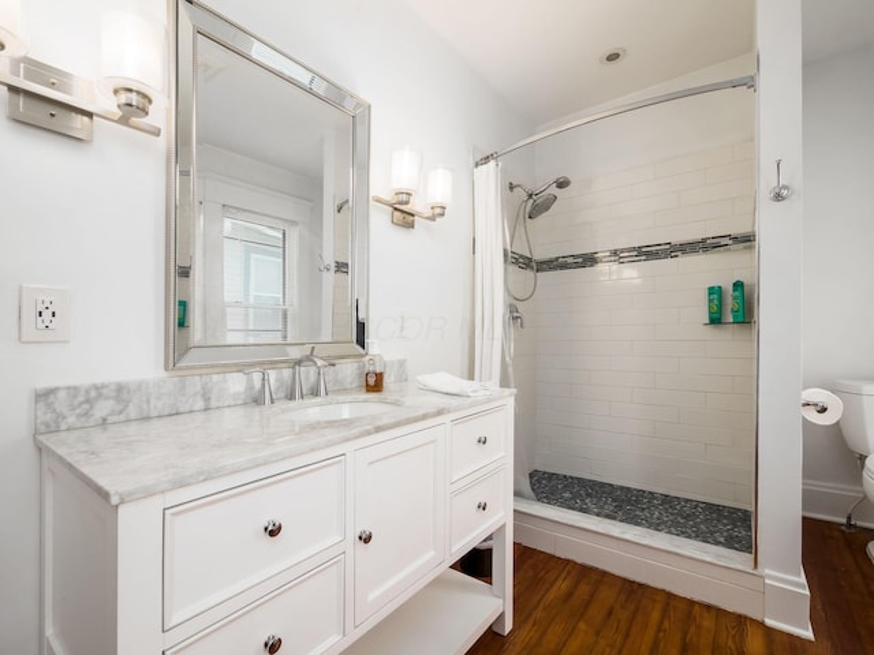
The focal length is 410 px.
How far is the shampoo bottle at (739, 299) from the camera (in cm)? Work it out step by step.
Endpoints: (738, 280), (738, 323)
Real size ≈ 24.0 cm
Size in pixels = 323 − 280 = 43 px
Distance from the camera = focal length × real size ÷ size in pixels = 410 × 24.0 ÷ 43 = 228.8 cm
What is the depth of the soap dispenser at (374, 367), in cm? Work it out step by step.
Endpoints: (371, 341), (371, 392)
Real size ≈ 19.0 cm
Size in pixels = 392 − 341 = 51 px
Distance from the camera = focal length × real size ÷ size in pixels = 410 × 19.0 ÷ 51 = 152.7 cm
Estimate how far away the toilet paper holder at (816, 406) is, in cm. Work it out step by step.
Endpoints: (802, 401), (827, 410)
Real size ≈ 11.6 cm
Size in pixels = √((827 − 802)² + (410 − 401)²) = 27 px
Distance from the camera = focal length × real size ÷ size in pixels = 410 × 11.6 ÷ 27 = 176.1 cm
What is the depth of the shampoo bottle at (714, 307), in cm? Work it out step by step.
Endpoints: (714, 285), (715, 324)
Real size ≈ 22.2 cm
Size in pixels = √((715 − 714)² + (324 − 285)²) = 39 px
Distance from the camera = focal length × real size ÷ size in pixels = 410 × 22.2 ÷ 39 = 233.4 cm
